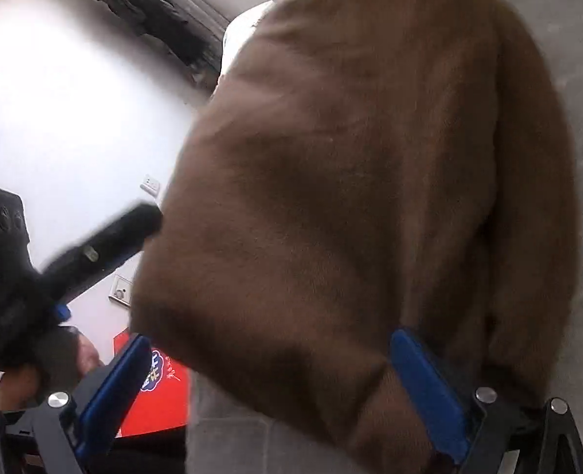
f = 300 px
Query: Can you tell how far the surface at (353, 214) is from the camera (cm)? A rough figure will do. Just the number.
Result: 11
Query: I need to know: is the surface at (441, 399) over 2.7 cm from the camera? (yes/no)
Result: Yes
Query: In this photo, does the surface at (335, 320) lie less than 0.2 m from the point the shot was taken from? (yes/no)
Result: Yes
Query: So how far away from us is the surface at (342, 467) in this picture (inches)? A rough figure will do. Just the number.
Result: 4
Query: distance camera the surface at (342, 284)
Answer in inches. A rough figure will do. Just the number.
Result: 4
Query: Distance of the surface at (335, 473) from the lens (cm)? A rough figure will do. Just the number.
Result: 11
